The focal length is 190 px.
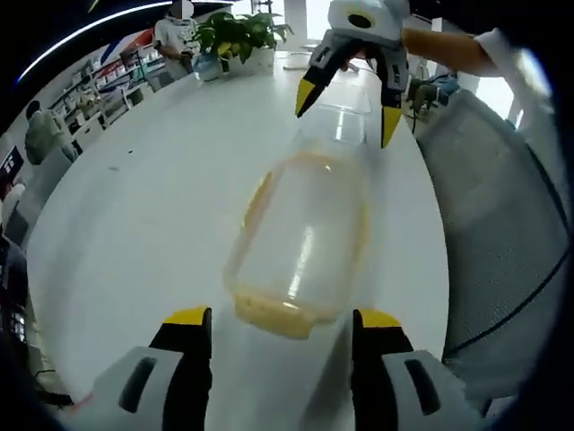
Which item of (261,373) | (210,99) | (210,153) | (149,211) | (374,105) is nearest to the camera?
(261,373)

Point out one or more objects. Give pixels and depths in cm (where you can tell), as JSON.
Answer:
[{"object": "clear plastic food container", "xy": [299, 239]}, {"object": "grey mesh chair", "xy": [502, 233]}, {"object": "potted plant", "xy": [238, 36]}, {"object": "white table", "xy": [134, 206], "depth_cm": 21.5}]

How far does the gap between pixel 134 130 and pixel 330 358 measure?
0.696 meters

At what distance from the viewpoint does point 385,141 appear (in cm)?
17.1

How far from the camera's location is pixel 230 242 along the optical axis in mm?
180

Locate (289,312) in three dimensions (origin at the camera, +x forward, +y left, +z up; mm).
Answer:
(143, -4, -74)

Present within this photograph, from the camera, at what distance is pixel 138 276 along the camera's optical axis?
15.8cm

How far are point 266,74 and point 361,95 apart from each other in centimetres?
39.6

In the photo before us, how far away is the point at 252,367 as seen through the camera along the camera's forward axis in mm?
117

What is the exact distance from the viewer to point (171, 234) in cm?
18.7

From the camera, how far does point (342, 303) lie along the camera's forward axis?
145 millimetres

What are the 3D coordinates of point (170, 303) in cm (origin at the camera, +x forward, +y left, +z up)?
(14.5, 10.9, -7.7)

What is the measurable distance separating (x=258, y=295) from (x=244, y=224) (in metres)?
0.075

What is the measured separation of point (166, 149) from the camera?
29.1cm

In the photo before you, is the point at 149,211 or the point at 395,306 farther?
the point at 149,211

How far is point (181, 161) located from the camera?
10.32 inches

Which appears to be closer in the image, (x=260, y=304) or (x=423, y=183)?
(x=260, y=304)

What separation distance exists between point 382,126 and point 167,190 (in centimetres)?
28.2
